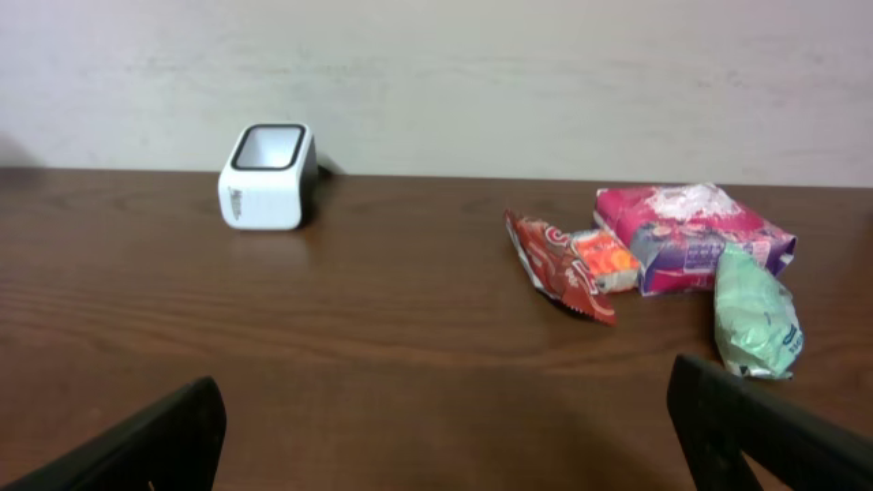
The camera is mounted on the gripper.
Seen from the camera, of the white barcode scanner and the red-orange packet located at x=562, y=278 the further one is the white barcode scanner.
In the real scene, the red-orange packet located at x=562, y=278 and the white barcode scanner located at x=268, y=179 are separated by 30.5 centimetres, point to point.
